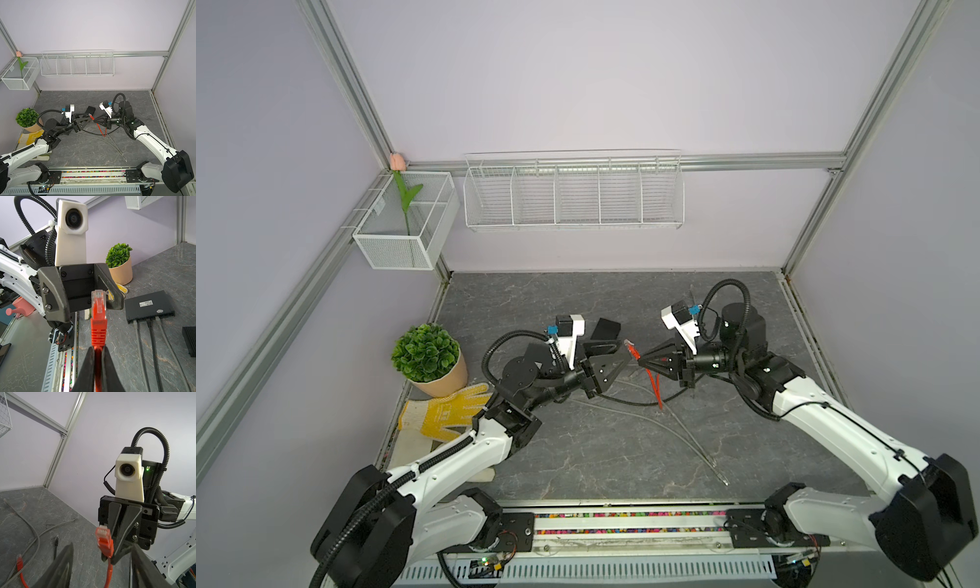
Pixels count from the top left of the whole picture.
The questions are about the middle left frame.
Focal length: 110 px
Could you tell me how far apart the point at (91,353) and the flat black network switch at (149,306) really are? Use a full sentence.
distance from the point at (91,353) to the flat black network switch at (149,306) is roughly 386 mm
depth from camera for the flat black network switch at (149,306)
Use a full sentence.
In camera coordinates, the flat black network switch at (149,306) has a depth of 417 mm.
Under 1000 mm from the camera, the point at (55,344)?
yep
